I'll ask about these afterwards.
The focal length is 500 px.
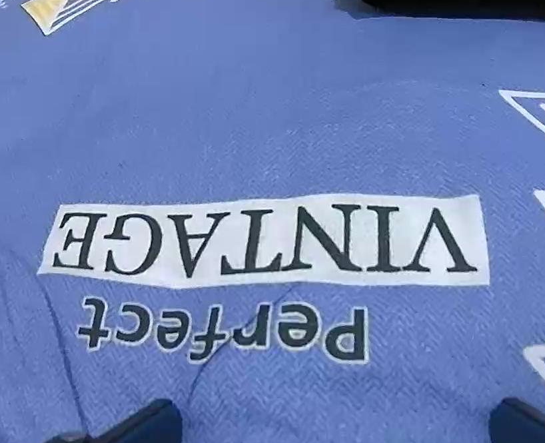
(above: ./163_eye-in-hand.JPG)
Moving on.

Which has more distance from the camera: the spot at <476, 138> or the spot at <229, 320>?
spot at <476, 138>
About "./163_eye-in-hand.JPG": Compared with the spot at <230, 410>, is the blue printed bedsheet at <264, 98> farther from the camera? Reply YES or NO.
YES.
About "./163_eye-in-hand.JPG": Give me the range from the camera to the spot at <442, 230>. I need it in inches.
6.8
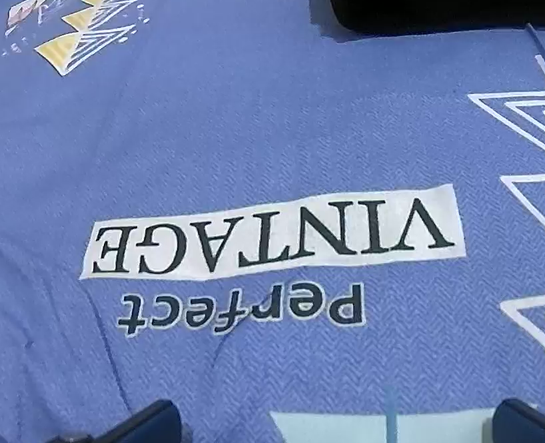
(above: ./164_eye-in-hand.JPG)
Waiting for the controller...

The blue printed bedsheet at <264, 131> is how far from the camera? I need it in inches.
10.3
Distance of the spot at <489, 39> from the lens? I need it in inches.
10.7
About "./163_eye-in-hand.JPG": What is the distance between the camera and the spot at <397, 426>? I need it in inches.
5.4
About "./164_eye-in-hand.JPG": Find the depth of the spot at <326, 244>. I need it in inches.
8.3
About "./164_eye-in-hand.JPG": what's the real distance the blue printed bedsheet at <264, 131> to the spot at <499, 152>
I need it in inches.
4.7
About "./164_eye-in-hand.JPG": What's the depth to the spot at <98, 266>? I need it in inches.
9.3
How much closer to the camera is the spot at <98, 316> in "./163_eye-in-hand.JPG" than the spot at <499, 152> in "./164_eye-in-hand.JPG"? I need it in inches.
1.5
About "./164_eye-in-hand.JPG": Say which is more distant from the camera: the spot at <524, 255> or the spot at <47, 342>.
spot at <47, 342>
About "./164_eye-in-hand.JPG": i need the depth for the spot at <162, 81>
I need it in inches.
12.4
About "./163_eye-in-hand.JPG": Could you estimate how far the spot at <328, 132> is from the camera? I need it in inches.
8.3
